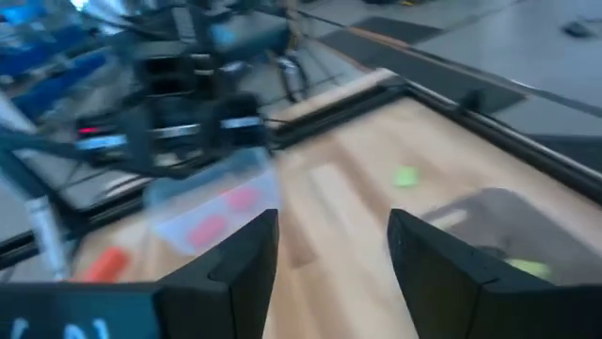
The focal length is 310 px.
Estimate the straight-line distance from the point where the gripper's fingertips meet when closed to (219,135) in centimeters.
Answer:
23.3

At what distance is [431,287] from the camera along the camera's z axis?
0.075 m

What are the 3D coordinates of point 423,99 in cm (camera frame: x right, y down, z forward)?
(23.9, -14.3, 61.2)

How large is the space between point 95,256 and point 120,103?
0.372m

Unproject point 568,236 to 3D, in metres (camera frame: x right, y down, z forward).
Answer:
(0.232, 0.058, 0.265)

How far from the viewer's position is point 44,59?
407.1 centimetres

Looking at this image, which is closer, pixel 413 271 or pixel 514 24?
pixel 413 271

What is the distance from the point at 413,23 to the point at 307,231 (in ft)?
12.289

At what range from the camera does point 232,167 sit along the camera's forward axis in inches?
22.74

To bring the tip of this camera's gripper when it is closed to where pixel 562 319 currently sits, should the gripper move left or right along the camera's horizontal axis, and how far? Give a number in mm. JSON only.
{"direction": "right", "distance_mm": 25}

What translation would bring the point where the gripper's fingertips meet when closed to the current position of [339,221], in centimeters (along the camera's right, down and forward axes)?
(3.8, 5.5, 32.8)

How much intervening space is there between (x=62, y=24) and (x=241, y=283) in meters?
5.541

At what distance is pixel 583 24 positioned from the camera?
2.401m

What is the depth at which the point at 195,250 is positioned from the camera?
462 mm

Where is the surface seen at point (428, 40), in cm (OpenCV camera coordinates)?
(121.8, -127.8, 298.7)

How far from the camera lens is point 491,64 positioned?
7.588 feet

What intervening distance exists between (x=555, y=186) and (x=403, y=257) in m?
0.412

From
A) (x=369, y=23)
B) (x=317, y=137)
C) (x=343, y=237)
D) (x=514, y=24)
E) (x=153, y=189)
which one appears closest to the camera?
(x=343, y=237)

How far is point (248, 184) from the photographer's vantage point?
0.440m

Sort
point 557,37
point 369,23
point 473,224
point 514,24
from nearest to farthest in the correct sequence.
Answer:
point 473,224 → point 557,37 → point 514,24 → point 369,23

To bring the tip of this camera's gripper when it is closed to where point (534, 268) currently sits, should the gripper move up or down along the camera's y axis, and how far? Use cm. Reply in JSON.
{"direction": "down", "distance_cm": 7.5}

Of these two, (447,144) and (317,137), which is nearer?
(447,144)

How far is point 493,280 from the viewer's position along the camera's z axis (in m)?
0.059

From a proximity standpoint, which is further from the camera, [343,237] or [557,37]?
[557,37]

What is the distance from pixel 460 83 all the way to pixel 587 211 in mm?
2158

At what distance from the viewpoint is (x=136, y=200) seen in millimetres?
606

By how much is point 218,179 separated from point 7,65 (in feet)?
16.633
